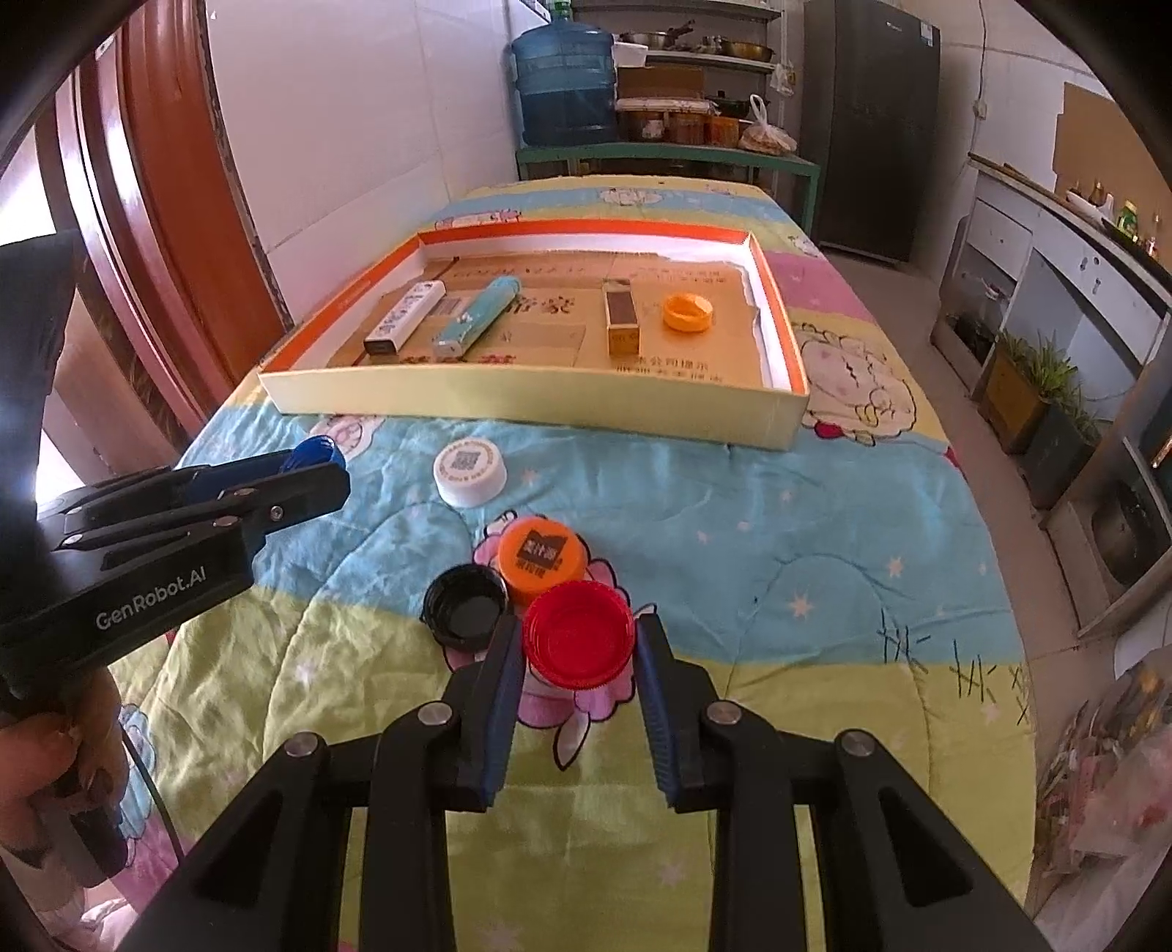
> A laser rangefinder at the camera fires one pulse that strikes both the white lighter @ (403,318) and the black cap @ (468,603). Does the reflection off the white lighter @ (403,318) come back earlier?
no
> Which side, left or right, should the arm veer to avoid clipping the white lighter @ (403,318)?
right
